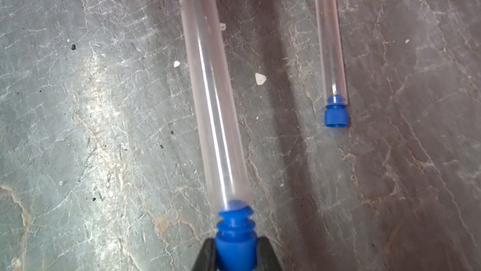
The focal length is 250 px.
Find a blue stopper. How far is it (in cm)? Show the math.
Pixel: (235, 237)
Edge pixels: (216, 242), (257, 239)
Size in pixels = sqrt((257 - 216)^2 + (242 - 239)^2) = 41 px
True size: about 1.4 cm
Depth = focal length * true size / size in pixels = 250 * 1.4 / 41 = 8.5 cm
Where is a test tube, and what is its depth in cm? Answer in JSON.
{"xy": [326, 3], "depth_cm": 18.9}
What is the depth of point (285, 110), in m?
0.184
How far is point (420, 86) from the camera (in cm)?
19.2
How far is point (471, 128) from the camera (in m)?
0.188
